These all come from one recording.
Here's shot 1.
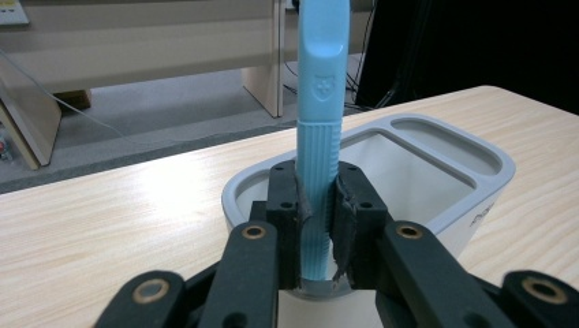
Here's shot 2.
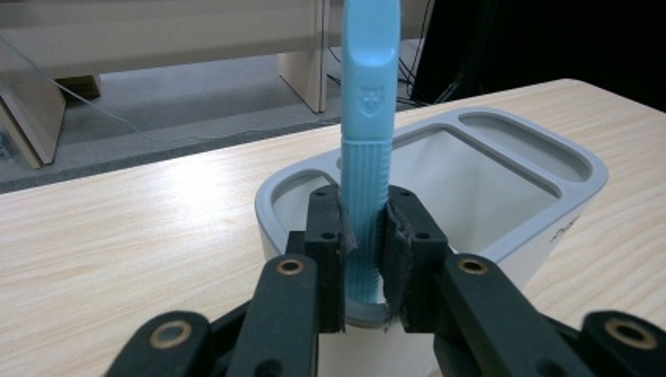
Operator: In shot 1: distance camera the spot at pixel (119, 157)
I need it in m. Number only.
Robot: 1.427
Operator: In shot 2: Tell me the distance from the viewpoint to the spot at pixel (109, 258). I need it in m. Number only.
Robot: 0.236
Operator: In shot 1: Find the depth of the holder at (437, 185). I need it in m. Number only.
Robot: 0.170
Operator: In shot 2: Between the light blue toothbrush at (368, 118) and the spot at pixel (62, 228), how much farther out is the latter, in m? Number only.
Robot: 0.172
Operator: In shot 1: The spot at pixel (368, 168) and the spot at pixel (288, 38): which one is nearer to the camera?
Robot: spot at pixel (368, 168)
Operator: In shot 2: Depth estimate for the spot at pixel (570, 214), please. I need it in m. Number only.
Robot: 0.133
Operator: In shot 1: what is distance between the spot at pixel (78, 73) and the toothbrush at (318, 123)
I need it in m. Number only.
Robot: 1.443
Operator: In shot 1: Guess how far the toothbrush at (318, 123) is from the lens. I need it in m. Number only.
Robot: 0.086
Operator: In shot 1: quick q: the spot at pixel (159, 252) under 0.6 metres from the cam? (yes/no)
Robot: yes
